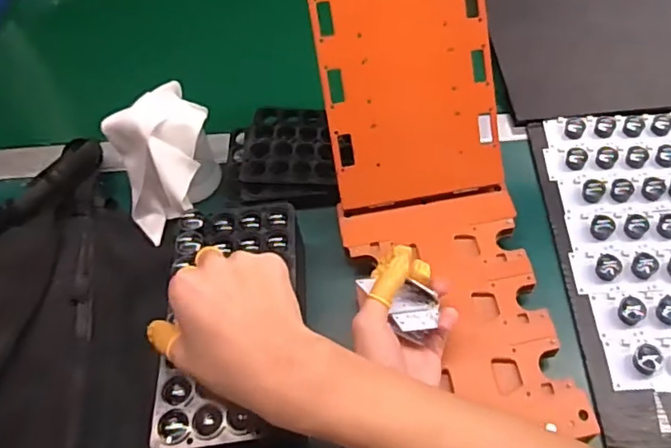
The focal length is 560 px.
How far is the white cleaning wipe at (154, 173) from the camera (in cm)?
53.6
